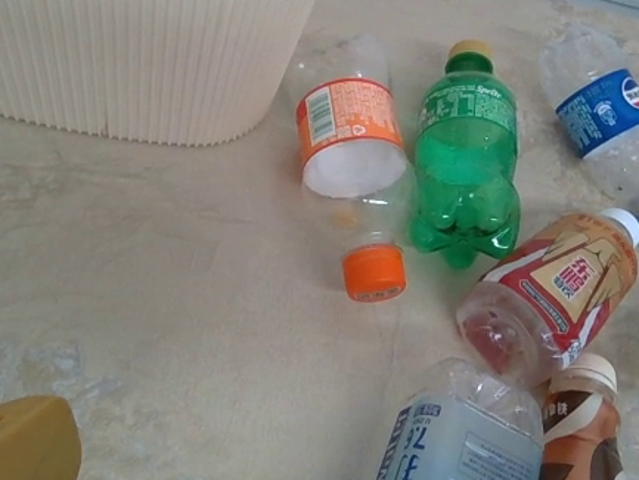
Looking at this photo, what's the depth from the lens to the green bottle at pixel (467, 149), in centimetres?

about 32.8 cm

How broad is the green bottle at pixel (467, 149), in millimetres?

about 60 mm

